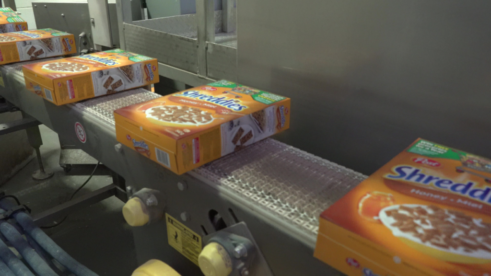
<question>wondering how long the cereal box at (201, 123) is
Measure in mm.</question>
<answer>300 mm</answer>
